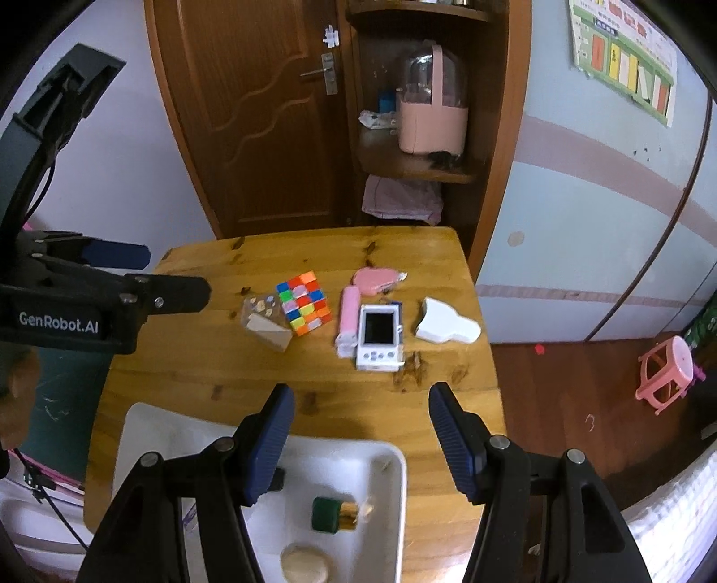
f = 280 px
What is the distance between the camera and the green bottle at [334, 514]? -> 214 millimeters
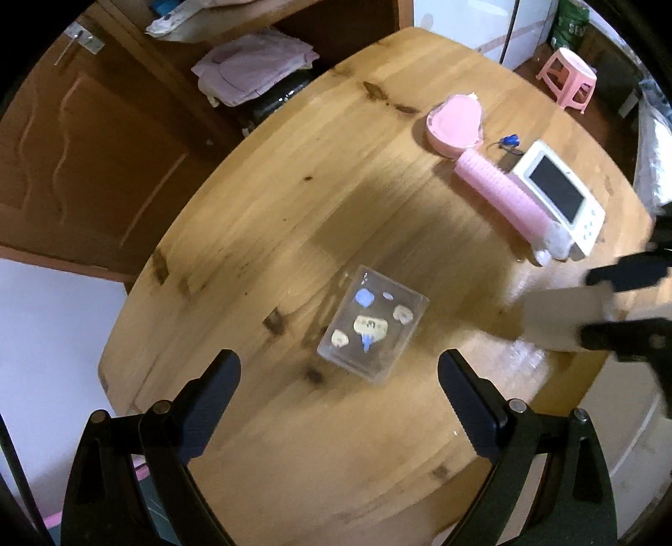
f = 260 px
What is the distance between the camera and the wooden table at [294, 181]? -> 200 millimeters
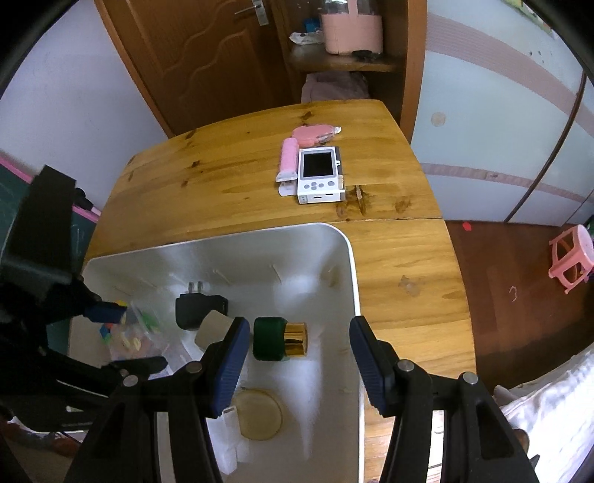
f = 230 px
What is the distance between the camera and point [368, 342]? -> 91 millimeters
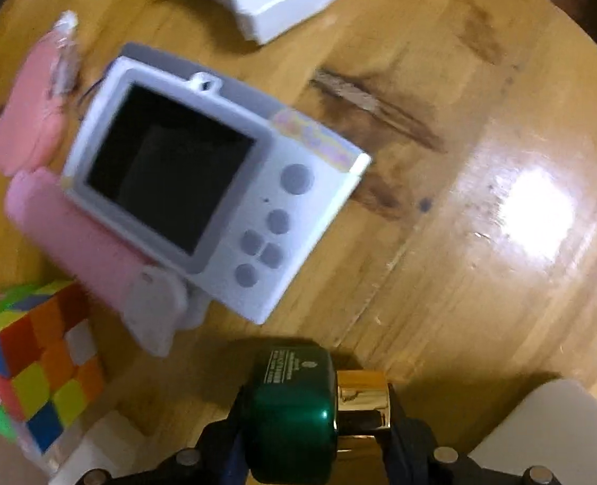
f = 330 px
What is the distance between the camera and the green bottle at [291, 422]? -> 79 millimeters
